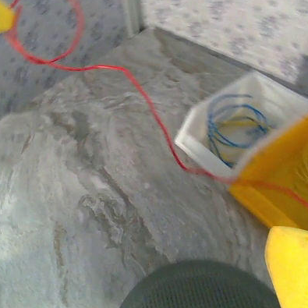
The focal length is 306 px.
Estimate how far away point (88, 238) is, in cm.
45.6
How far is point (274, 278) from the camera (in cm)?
9.1
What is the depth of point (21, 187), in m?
0.541
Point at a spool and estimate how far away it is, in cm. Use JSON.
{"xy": [197, 288], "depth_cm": 32.7}
